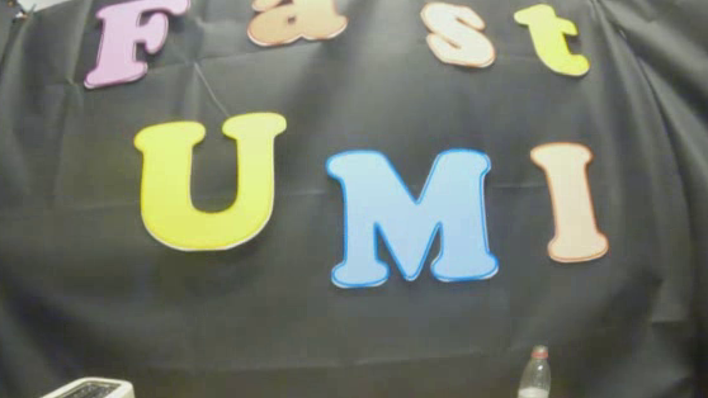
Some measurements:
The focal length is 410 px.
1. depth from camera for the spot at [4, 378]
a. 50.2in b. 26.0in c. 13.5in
b.
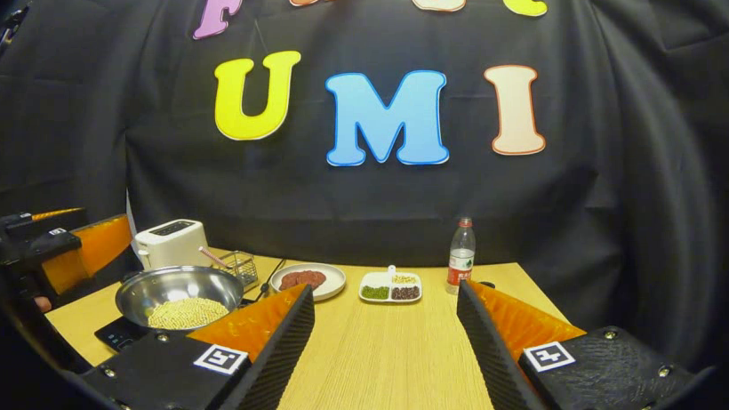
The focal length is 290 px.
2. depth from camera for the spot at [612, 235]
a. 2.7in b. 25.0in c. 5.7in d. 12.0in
b.
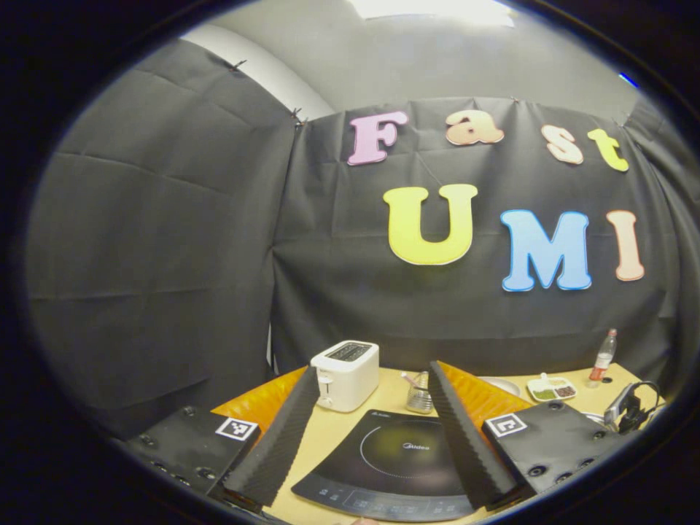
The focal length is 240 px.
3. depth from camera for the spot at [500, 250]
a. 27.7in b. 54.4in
a.
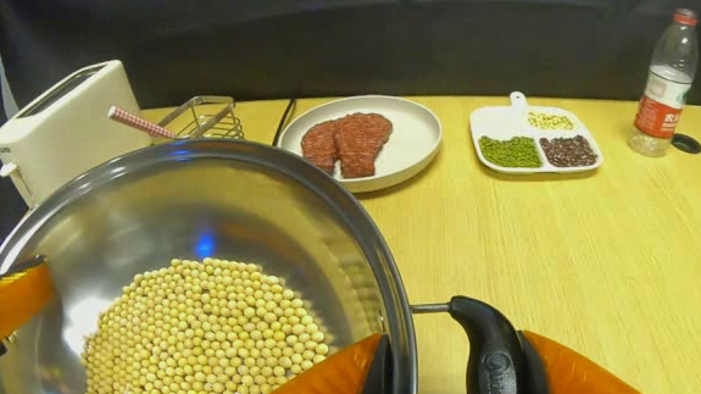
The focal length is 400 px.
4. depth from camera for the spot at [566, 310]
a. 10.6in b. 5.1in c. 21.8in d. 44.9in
a.
